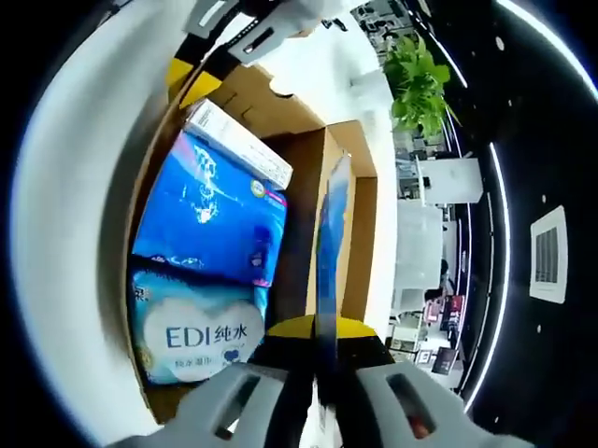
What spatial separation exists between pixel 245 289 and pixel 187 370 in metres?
0.10

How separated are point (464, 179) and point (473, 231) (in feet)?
4.47

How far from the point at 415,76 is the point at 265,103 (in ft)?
1.61

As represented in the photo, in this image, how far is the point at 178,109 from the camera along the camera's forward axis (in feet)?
0.39

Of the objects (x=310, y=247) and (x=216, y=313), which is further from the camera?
(x=310, y=247)

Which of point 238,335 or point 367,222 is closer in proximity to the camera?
point 238,335

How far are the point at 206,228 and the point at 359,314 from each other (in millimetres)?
271

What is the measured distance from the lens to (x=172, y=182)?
11.1 cm

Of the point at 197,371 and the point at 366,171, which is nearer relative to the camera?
the point at 197,371

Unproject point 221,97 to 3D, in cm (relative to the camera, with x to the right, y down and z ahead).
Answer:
(-9.7, -14.1, 16.1)

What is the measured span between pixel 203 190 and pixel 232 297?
0.09 meters

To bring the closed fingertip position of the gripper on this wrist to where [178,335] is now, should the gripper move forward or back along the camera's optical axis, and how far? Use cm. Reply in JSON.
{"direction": "back", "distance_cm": 2.3}

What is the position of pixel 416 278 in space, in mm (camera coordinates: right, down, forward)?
(547, 263, 907)

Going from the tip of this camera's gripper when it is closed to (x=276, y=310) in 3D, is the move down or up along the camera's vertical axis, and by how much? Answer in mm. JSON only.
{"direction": "down", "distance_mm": 32}

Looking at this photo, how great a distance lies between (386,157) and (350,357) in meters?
0.88

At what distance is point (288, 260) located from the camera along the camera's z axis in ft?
0.66

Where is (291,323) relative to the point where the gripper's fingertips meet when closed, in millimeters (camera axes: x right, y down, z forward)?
(-21, -7, -36)

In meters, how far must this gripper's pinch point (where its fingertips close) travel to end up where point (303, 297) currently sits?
0.06

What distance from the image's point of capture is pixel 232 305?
14.9 cm

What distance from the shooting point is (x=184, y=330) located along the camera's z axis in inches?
4.30

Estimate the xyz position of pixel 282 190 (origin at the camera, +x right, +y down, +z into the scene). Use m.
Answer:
(-0.033, -0.043, 0.220)

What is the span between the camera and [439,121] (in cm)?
45.7

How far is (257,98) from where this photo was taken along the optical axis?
0.17 meters

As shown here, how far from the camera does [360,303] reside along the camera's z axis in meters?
0.30

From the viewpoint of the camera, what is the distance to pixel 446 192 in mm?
4199

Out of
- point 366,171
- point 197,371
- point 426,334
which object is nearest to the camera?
point 197,371

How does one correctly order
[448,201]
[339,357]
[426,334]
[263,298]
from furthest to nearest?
[448,201], [426,334], [263,298], [339,357]
